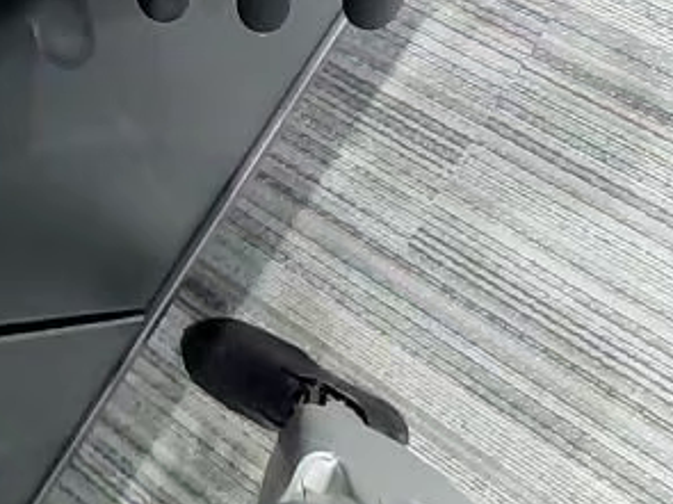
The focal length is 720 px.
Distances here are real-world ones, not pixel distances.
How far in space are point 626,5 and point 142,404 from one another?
0.514 metres

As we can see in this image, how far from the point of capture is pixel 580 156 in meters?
0.605

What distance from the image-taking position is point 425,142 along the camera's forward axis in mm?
613

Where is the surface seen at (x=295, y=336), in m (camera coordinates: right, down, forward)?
(-0.035, 0.068, 0.606)

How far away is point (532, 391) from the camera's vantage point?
0.594 m

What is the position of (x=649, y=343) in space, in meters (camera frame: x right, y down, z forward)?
(0.226, 0.064, 0.596)

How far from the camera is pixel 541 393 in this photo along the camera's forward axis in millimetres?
593

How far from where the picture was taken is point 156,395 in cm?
61.1

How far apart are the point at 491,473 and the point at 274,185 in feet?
0.907

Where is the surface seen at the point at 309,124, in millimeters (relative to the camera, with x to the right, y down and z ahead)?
(-24, -111, 620)

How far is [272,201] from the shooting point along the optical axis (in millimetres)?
616

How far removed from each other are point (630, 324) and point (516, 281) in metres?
0.084

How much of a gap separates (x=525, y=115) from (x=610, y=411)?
9.15 inches

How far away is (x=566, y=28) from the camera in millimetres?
613

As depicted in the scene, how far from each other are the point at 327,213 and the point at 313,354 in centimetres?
11.7

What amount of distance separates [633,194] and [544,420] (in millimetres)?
185

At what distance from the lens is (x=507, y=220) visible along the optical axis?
1.982ft

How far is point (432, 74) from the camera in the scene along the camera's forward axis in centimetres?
61.7
